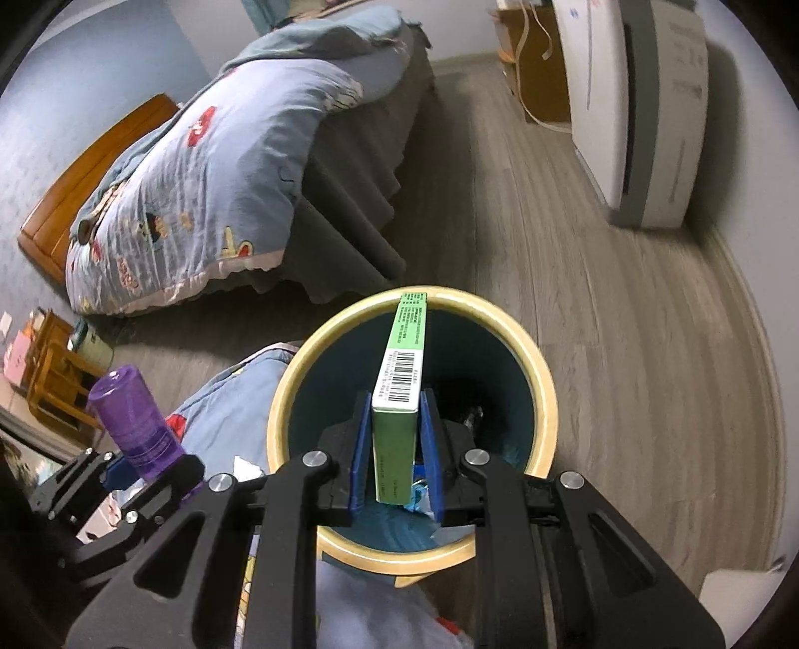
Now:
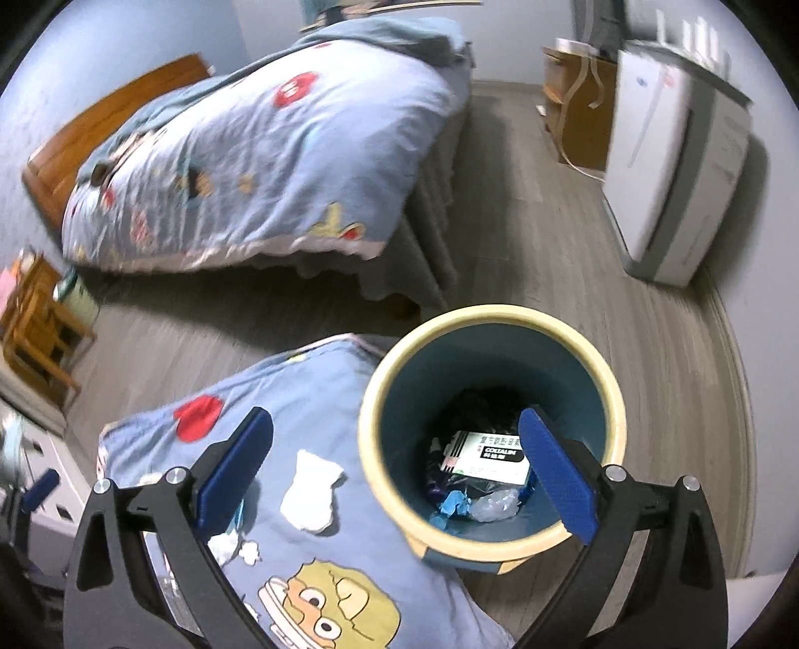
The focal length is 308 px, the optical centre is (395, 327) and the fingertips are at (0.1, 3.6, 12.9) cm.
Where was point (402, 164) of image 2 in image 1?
[274, 173]
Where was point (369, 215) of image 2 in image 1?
[253, 231]
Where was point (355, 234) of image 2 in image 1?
[247, 251]
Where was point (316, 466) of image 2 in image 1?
[246, 470]
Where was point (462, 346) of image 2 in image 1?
[375, 338]
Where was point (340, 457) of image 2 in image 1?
[263, 460]
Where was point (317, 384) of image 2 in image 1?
[248, 394]
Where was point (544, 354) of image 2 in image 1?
[461, 334]
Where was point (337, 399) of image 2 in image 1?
[260, 406]
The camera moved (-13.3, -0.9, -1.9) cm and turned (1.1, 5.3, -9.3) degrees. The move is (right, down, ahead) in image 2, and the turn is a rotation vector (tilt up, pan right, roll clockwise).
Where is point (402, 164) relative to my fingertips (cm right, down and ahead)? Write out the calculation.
In image 1: (274, 173)
Lens distortion: too large to triangulate
Estimated depth ≈ 29.2 cm
Right of the camera ≈ 0.7 cm
Down from the camera ≈ -17.1 cm
From the fingertips = (right, down, depth) - fingertips = (0.7, -17.1, 29.2) - (0.1, 3.6, 12.9) = (0.6, -20.7, 16.3) cm
Between the fingers? no
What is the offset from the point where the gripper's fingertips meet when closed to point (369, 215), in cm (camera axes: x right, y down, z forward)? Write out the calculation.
In image 1: (253, 231)
Lens distortion: too large to triangulate
Estimated depth ≈ 30.1 cm
Right of the camera ≈ -2.7 cm
Down from the camera ≈ -11.4 cm
From the fingertips = (right, down, depth) - fingertips = (-2.7, -11.4, 30.1) - (0.1, 3.6, 12.9) = (-2.8, -15.0, 17.2) cm
Between the fingers? no
